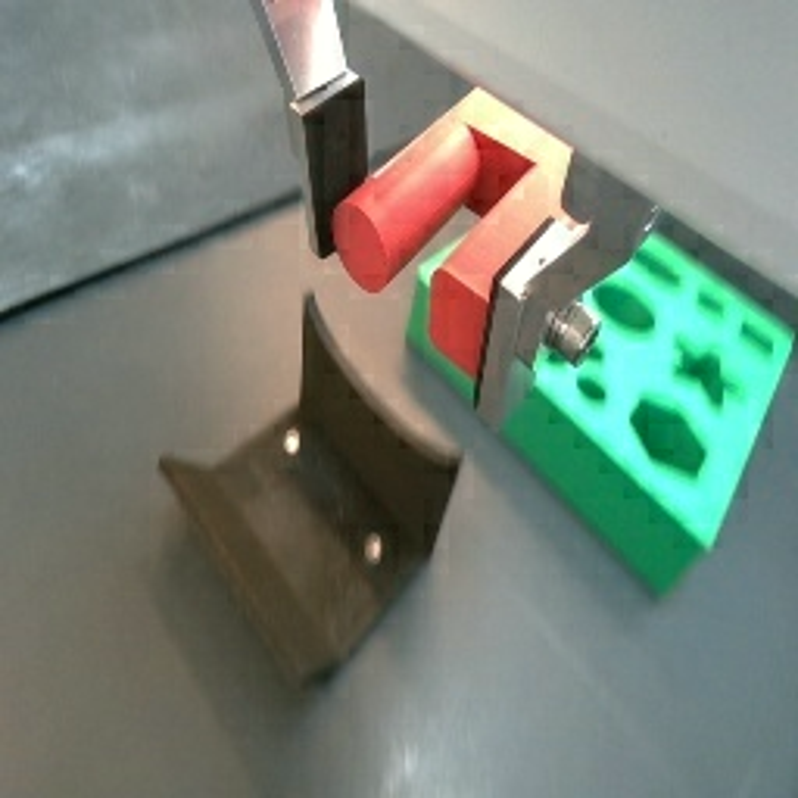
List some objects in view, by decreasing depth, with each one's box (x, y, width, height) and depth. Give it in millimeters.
- green shape sorter block: [408, 234, 384, 358], 350 mm
- black curved bracket: [159, 296, 299, 387], 292 mm

